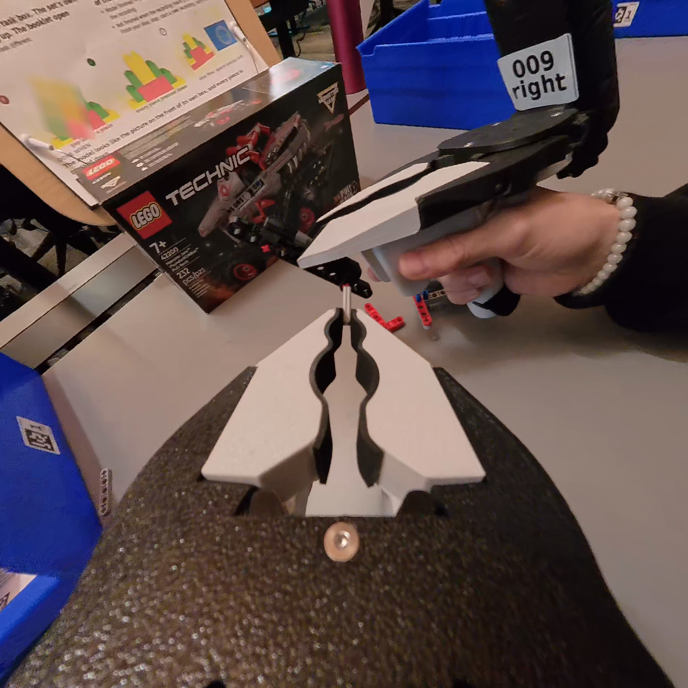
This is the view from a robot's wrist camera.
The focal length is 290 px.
As far as I can tell, the point at <510, 180> is 5.1 inches from the camera.
The distance between the camera and the point at <677, 456> comes out to 7.1 inches.
Of the point at <64, 270> and the point at <342, 9>, the shallower in depth is the point at <342, 9>.
Between the point at <532, 22> and the point at <105, 256>, the greater distance from the camera belongs to the point at <105, 256>.
As far as I can tell, the point at <440, 402> is 3.3 inches from the camera.
The distance separating the point at <532, 22> and the point at <342, 9> is roughly 23.1 inches.
